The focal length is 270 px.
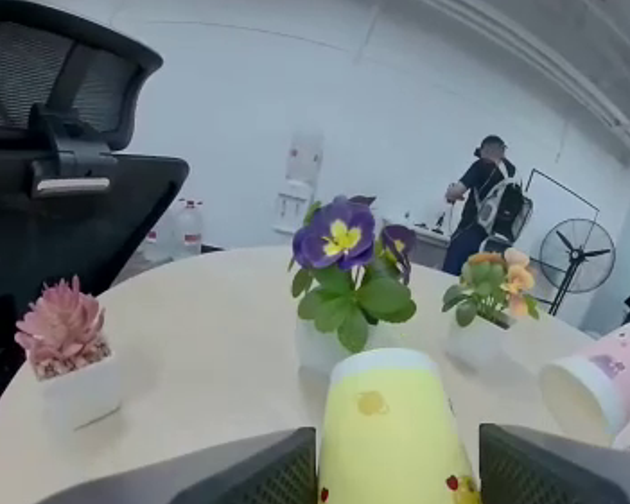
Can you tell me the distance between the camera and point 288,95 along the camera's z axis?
2.375 meters

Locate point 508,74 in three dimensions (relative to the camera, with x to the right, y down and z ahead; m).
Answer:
(1.875, -2.019, 2.210)

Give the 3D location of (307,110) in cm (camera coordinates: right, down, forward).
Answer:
(-10.7, -125.8, 239.5)

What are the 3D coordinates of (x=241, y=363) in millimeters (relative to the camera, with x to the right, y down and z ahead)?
(-68, 94, 230)

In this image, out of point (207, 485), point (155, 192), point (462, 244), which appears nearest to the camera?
point (207, 485)

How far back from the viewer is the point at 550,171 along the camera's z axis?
234.6cm

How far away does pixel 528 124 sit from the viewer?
228.5 cm

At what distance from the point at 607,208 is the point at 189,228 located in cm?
496.1

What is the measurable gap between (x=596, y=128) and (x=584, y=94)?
2.866ft

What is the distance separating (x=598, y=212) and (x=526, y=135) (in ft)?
4.503

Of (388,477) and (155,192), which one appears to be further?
(155,192)

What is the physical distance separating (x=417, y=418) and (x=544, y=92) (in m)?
3.769

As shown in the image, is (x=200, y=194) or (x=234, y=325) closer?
(x=234, y=325)

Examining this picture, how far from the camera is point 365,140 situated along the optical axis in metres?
2.430

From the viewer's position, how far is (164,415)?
16.3 cm

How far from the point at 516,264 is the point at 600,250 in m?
2.972

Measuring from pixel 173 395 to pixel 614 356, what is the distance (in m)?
0.303

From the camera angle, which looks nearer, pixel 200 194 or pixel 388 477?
pixel 388 477

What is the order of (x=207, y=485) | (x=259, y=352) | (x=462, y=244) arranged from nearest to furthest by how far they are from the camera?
1. (x=207, y=485)
2. (x=259, y=352)
3. (x=462, y=244)

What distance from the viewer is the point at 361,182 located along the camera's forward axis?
250.2 centimetres

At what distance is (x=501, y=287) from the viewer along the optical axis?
0.755 ft

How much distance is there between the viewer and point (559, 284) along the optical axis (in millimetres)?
2120

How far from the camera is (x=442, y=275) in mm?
697
